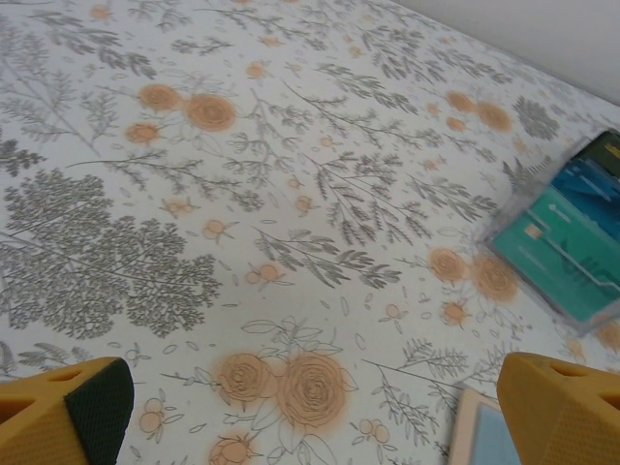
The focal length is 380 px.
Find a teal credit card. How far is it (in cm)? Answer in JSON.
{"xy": [560, 251], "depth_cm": 28.0}
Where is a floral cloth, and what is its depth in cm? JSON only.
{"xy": [253, 189], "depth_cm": 28.2}
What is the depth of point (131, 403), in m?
0.10
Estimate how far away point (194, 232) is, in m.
0.25
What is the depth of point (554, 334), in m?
0.29
